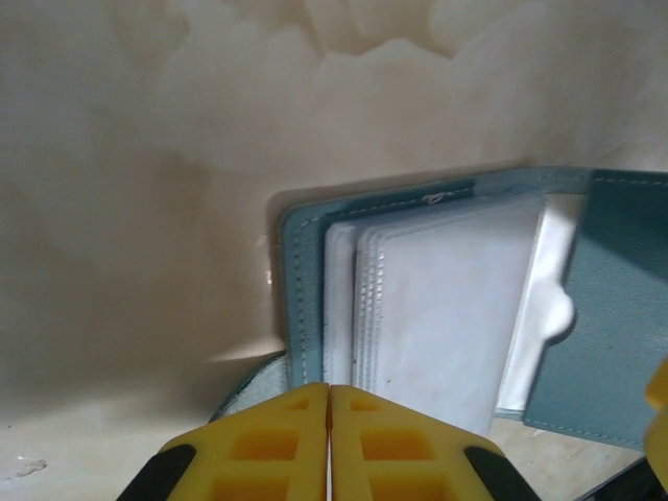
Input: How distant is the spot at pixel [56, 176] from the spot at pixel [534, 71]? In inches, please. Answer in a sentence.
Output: distance from the spot at pixel [534, 71] to the spot at pixel [56, 176] is roughly 4.7 inches
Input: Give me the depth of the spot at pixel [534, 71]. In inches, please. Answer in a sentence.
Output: Along the camera's viewing axis, the spot at pixel [534, 71] is 4.4 inches out.
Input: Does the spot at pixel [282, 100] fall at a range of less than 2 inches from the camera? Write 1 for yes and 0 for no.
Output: 0
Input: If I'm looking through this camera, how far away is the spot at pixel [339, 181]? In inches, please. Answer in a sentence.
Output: From where the picture was taken, the spot at pixel [339, 181] is about 3.8 inches away.
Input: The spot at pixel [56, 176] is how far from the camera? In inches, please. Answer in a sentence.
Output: The spot at pixel [56, 176] sits 2.8 inches from the camera.
